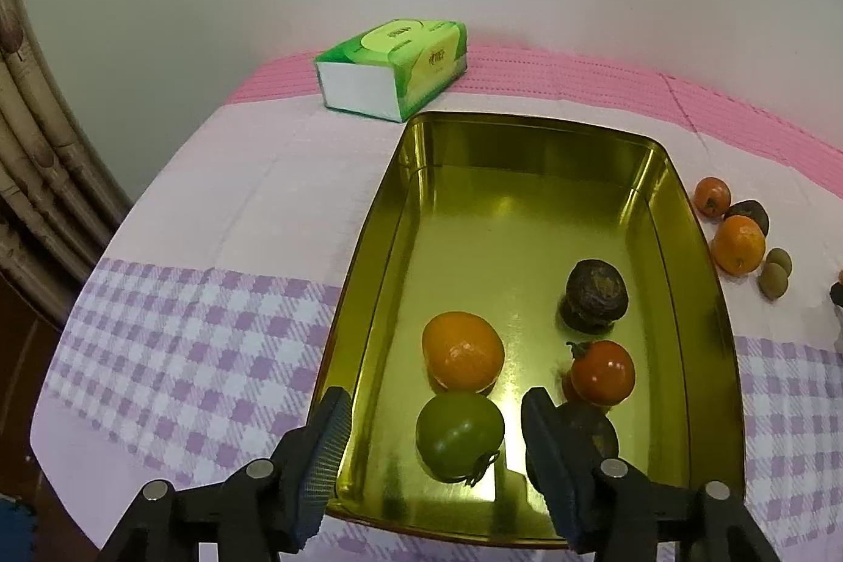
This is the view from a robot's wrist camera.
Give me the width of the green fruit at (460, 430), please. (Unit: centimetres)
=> About 3.4 centimetres.
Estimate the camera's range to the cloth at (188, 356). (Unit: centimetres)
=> I'd estimate 19.8 centimetres.
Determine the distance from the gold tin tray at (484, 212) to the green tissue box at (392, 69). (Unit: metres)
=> About 0.152 metres.
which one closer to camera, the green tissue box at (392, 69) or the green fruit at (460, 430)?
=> The green fruit, by the look of it.
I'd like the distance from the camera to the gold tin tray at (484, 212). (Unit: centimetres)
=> Somewhere near 24.3 centimetres.
